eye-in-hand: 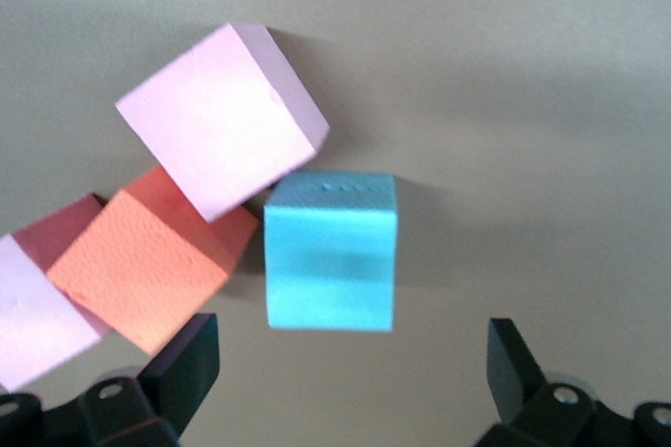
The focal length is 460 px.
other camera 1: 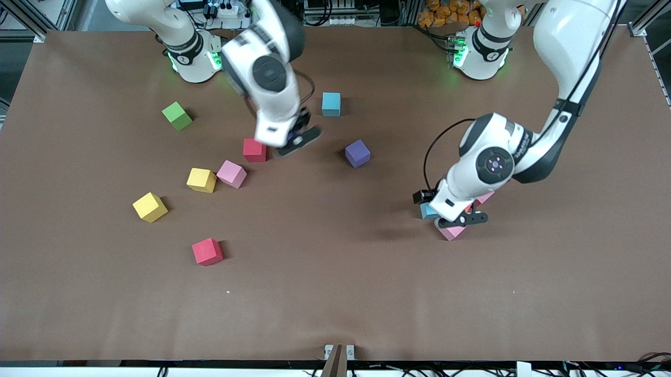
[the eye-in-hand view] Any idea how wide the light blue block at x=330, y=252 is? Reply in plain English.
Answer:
Side to side, the width of the light blue block at x=330, y=252 is about 5.9 centimeters.
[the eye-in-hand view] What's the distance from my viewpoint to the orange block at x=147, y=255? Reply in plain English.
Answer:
The z-distance from the camera to the orange block at x=147, y=255 is 20.5 centimeters.
